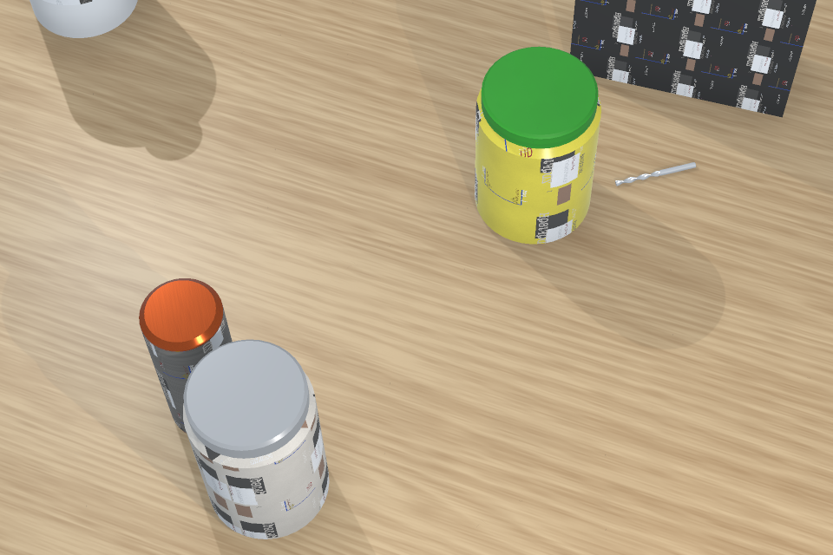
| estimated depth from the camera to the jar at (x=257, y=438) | 36.1 inches |
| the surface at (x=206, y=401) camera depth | 36.6 inches |
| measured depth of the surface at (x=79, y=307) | 44.4 inches |
